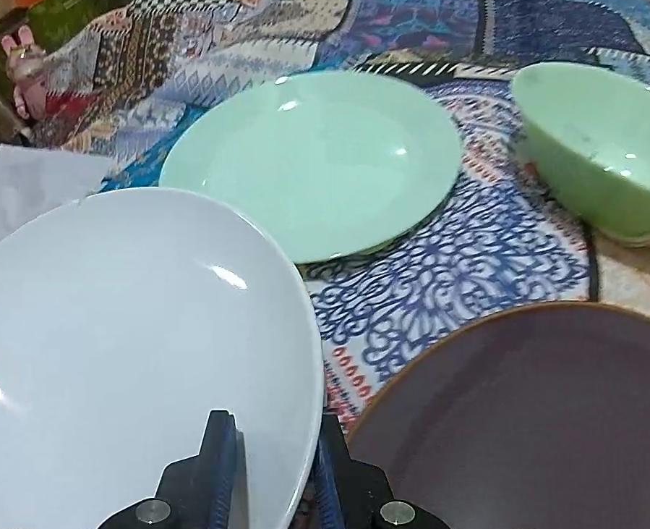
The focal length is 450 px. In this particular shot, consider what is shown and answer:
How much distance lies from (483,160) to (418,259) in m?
0.08

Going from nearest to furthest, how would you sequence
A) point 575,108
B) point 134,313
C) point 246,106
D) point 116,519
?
point 116,519 < point 134,313 < point 575,108 < point 246,106

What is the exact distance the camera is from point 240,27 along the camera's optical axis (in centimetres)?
62.3

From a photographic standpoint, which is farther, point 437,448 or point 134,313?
point 134,313

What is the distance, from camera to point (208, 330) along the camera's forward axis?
0.15 metres

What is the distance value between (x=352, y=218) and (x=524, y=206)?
0.09 metres

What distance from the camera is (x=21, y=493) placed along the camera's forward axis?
4.79 inches

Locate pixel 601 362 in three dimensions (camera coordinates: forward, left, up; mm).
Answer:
(142, -105, -32)

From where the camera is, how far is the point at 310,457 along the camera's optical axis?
104mm

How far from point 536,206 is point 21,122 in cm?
103.5

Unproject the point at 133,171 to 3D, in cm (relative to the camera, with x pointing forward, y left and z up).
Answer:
(30.4, 13.8, 7.1)

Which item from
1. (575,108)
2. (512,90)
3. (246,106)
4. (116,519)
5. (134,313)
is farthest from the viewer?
(246,106)

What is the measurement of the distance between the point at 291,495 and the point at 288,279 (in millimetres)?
67

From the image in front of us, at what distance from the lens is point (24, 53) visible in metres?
0.71

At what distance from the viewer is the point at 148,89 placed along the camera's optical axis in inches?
29.92

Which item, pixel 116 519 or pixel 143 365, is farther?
pixel 143 365

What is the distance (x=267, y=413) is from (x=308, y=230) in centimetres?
12.5

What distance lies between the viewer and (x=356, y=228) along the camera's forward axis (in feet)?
0.72

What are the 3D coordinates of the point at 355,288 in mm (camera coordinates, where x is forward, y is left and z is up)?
(204, -14, -11)

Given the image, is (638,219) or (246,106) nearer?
(638,219)

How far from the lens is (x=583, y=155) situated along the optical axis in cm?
16.2

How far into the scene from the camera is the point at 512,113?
0.26 metres

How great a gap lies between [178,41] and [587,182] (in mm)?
819
